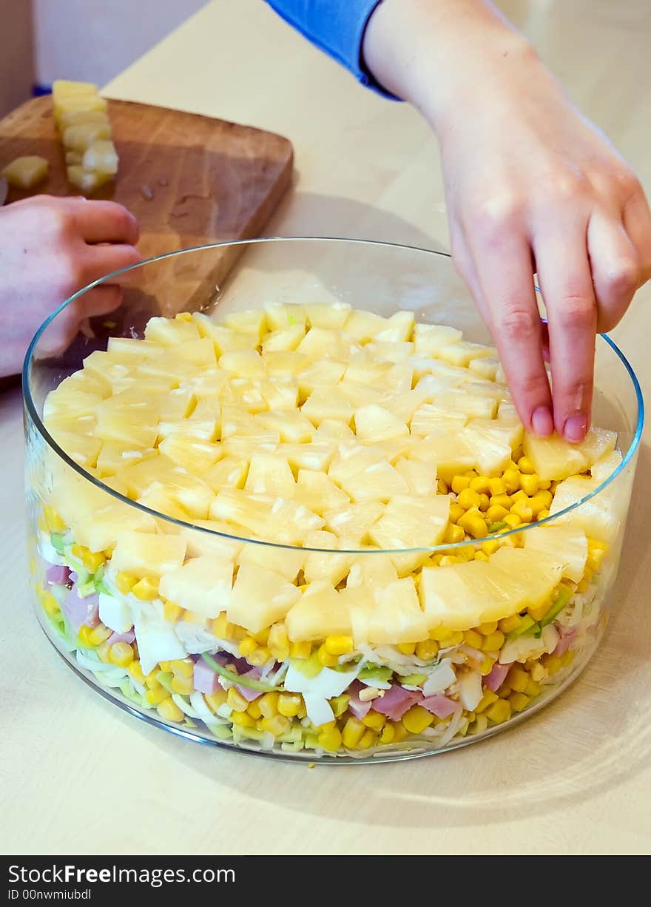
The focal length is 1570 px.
Query: Which is the more distant of the layered salad and the point at (464, 29)?
Options: the point at (464, 29) | the layered salad
Result: the point at (464, 29)
Query: Which is the more distant of the pineapple chunk seen at (412, 522) and the point at (9, 406)?
Options: the pineapple chunk seen at (412, 522) | the point at (9, 406)
Result: the point at (9, 406)
Query: How much distance separates the camera from the point at (63, 754)?
Options: 114.1 cm | 57.0 cm | 228.5 cm
Result: 57.0 cm
Query: camera to the point at (202, 710) distance pls
Options: 572.3 cm | 263.3 cm | 121.1 cm | 55.7 cm
Result: 55.7 cm
